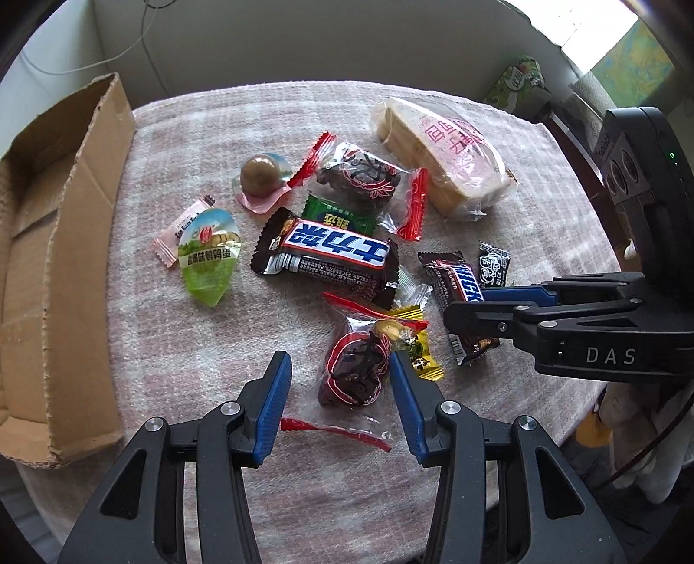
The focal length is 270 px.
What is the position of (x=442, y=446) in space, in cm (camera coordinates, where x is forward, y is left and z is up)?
(6.2, -2.8, -4.5)

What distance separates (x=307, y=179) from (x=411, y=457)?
0.181 m

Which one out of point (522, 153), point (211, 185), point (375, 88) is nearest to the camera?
point (211, 185)

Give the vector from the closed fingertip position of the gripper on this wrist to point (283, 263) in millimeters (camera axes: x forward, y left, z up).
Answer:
(5, 30, 47)

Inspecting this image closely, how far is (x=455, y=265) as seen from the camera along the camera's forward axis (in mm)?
161

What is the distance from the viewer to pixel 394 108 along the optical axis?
165 mm

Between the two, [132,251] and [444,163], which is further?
[444,163]

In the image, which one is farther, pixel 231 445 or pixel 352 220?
pixel 352 220

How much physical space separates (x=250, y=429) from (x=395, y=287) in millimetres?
105

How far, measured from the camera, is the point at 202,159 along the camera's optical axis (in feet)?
0.513

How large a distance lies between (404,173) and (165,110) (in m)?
0.218

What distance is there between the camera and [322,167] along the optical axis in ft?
0.498

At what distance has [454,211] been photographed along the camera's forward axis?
0.170 meters

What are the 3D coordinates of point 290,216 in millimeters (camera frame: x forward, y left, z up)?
(146, 29, 41)

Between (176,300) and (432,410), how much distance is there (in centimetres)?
13.7

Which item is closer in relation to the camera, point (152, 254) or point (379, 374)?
point (379, 374)

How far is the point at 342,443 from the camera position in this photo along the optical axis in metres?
0.125

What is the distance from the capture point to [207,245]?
123 millimetres

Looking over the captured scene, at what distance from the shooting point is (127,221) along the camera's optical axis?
0.436 feet

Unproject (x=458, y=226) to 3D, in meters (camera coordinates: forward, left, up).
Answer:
(0.188, -0.089, 0.048)

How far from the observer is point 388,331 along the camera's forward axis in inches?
5.52

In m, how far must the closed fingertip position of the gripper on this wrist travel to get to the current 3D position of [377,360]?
0.028

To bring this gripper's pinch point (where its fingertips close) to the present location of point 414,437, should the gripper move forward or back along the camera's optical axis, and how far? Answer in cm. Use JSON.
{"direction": "back", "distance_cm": 6.0}

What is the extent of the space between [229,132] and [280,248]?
0.385ft

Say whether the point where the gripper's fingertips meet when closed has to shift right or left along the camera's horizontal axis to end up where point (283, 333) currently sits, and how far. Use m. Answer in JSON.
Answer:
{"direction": "left", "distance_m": 0.031}

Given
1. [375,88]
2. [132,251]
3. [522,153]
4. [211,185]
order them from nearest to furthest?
1. [132,251]
2. [211,185]
3. [375,88]
4. [522,153]

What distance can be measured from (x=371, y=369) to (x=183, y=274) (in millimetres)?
111
